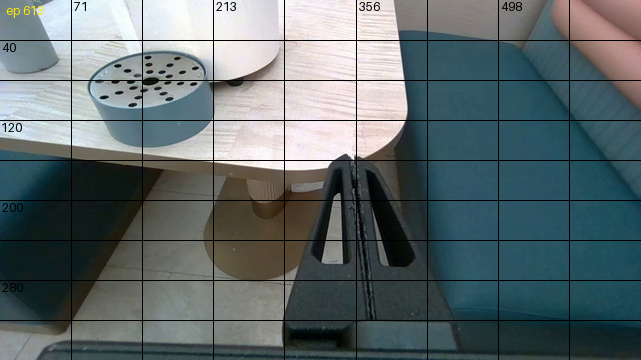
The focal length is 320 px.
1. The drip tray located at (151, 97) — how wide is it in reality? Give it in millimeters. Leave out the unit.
110
